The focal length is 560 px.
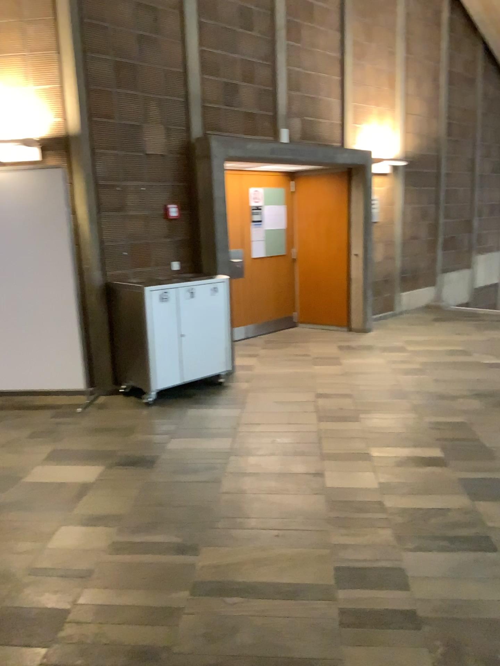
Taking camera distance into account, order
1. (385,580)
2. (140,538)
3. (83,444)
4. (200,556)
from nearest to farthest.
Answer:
(385,580), (200,556), (140,538), (83,444)

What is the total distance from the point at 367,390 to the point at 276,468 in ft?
5.59

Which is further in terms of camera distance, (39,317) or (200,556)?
(39,317)

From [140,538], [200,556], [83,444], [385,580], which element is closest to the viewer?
[385,580]

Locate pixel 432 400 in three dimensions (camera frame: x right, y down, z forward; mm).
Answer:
(1468, 564, 4500)

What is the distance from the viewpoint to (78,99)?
450cm

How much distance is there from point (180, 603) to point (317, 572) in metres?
0.60

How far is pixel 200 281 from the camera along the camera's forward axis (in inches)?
196

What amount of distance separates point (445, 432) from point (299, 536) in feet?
5.41

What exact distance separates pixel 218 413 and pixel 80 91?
285cm

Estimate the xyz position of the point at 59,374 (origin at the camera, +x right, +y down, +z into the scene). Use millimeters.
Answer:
(-1620, 370, 4711)

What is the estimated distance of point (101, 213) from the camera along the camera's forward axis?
4.79 m

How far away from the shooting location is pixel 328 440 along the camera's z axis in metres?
3.81

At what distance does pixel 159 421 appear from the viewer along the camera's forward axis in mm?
4258

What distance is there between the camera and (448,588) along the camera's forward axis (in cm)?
227

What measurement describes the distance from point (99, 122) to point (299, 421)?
307 cm

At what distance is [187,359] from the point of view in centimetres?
494

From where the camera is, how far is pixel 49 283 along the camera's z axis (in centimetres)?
453

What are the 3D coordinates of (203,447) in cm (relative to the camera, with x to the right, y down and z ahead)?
(-32, 79, 376)

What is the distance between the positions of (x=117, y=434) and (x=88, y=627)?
1953 mm

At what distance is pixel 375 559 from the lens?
2471 millimetres

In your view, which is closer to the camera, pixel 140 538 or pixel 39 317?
pixel 140 538

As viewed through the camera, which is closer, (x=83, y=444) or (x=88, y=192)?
(x=83, y=444)
